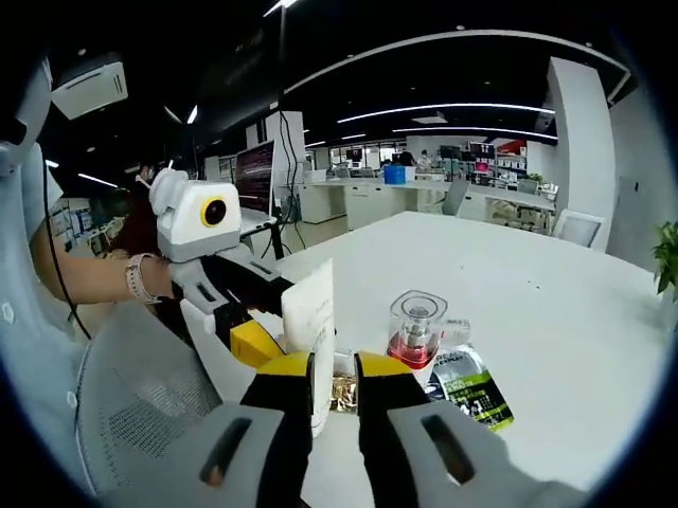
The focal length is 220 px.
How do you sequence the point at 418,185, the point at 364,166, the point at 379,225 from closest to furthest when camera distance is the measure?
1. the point at 379,225
2. the point at 418,185
3. the point at 364,166

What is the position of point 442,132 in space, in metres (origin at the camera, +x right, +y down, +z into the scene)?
(2.747, -3.146, 4.720)

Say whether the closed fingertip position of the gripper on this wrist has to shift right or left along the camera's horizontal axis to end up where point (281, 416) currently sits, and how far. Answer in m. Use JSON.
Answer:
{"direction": "left", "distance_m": 0.028}

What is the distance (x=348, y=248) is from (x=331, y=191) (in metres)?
3.24

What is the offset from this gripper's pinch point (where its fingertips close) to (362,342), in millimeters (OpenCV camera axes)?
(31, 87, 211)

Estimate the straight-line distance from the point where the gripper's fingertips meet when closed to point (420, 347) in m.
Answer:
0.06

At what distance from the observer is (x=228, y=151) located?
4.46m

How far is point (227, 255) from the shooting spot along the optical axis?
19.3 cm

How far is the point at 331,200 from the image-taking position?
12.635 feet

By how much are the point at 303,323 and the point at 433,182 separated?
334.5 centimetres

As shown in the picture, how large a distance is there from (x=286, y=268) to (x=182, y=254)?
485mm

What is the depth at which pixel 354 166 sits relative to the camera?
519.4 cm

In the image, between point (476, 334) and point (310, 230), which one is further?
point (310, 230)

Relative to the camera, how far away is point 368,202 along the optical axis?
2957mm

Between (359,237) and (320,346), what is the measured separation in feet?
2.36

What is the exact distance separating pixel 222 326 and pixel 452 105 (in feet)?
16.68

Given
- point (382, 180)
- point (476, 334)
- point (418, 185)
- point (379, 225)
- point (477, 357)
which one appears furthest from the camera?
point (382, 180)

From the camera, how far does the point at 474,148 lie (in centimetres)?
371.8

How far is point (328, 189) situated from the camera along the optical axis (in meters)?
3.76

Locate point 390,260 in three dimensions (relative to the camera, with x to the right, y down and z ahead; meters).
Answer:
(0.153, 0.020, 0.621)

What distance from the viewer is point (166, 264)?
16.2 centimetres

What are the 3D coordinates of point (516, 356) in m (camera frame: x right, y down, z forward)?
(0.283, 0.161, 0.238)

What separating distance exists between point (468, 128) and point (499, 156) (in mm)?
1044

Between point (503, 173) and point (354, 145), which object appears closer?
point (503, 173)

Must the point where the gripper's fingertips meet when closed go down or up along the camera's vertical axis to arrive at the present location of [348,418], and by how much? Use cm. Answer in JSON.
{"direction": "down", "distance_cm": 14.1}

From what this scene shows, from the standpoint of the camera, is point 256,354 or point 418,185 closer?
point 256,354

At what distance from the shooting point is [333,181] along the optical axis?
138.68 inches
